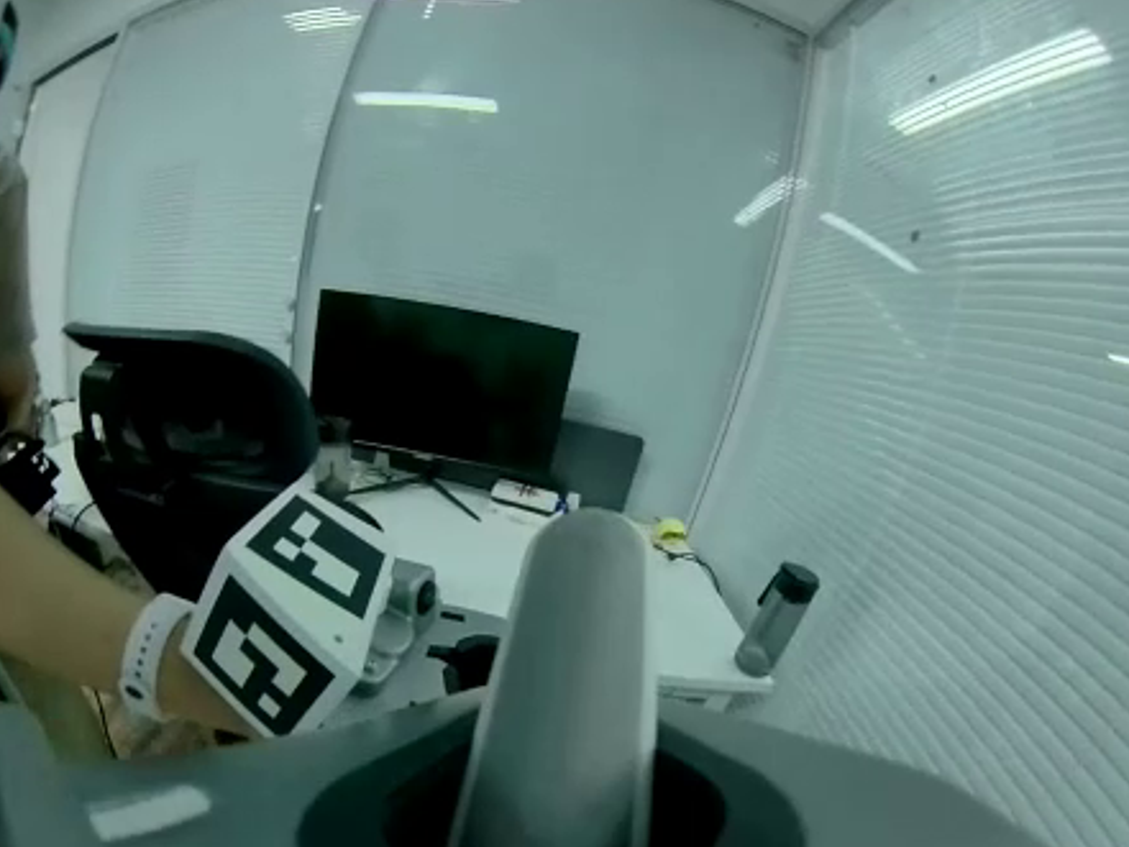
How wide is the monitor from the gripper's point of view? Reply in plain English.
It measures about 328 millimetres.
